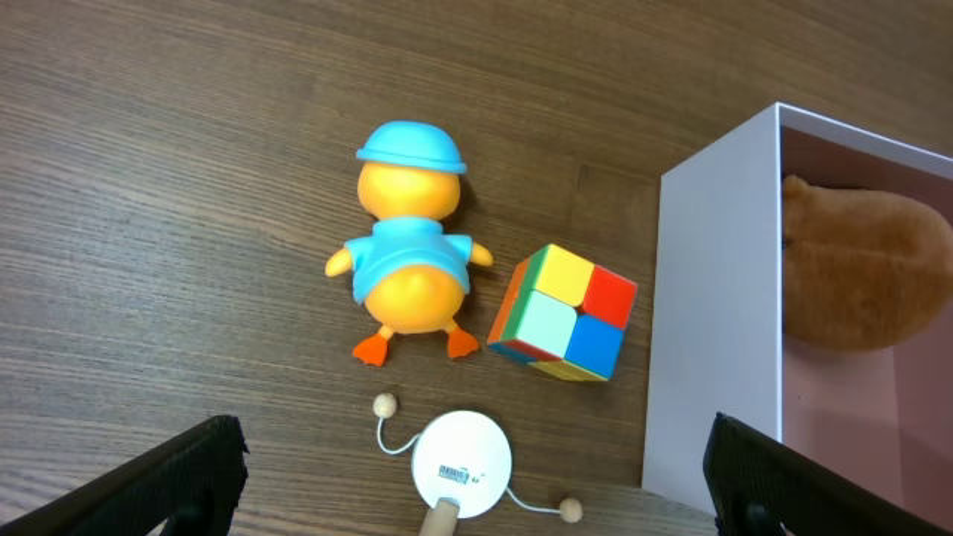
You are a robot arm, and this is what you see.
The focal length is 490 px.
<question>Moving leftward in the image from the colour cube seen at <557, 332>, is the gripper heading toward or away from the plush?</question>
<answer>away from</answer>
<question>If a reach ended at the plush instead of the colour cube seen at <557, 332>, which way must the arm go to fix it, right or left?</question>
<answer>left</answer>
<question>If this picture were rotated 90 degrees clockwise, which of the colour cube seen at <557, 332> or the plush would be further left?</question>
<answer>the colour cube</answer>
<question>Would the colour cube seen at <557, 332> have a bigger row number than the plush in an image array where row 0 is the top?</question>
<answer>yes</answer>
